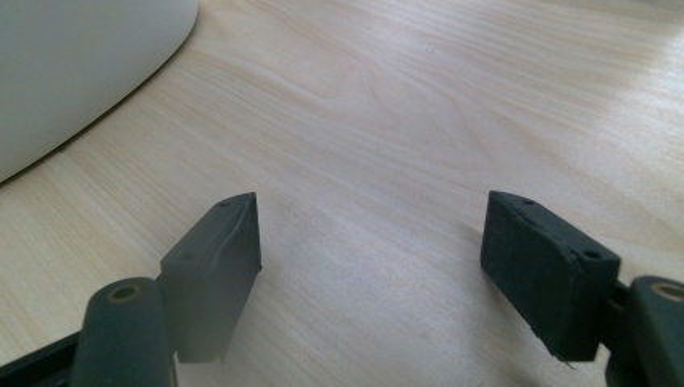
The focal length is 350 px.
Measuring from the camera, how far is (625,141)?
126mm

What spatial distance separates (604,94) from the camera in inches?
5.45

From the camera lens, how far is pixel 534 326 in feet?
0.240

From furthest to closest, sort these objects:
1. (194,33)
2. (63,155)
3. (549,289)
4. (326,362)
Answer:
1. (194,33)
2. (63,155)
3. (326,362)
4. (549,289)

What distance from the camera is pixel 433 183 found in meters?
0.124

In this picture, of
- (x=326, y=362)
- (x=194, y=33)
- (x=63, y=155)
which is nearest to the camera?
(x=326, y=362)

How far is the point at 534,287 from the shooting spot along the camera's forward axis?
73mm

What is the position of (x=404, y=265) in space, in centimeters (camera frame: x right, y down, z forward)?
(2.0, 2.3, 11.0)

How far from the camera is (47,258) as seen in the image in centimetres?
12.1

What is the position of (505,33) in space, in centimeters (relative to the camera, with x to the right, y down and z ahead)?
(7.6, -7.4, 16.2)

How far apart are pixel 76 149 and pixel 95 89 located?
0.026 meters

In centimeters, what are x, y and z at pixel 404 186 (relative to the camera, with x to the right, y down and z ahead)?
(2.2, -0.2, 12.4)

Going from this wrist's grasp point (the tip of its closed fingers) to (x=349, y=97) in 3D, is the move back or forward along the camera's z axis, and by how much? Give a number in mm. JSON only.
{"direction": "forward", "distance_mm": 37}

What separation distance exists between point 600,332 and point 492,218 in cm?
3.2

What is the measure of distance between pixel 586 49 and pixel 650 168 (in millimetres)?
63

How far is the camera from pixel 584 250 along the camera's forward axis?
0.210 feet

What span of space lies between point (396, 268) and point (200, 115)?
0.105m

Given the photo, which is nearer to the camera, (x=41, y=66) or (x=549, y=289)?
(x=549, y=289)

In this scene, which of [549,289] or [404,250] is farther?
[404,250]

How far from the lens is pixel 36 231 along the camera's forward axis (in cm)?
12.7

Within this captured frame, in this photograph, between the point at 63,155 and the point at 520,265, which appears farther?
the point at 63,155

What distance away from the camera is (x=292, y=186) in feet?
0.421

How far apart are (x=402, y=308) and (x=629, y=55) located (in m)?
0.146

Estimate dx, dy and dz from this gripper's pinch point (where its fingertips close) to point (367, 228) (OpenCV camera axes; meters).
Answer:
(0.000, 0.005, 0.005)

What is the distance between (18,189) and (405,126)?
155 mm

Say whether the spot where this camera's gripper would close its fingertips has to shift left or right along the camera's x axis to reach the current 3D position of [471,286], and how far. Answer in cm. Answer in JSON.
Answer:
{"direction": "right", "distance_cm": 3.0}

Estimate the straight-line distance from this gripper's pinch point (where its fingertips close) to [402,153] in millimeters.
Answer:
32
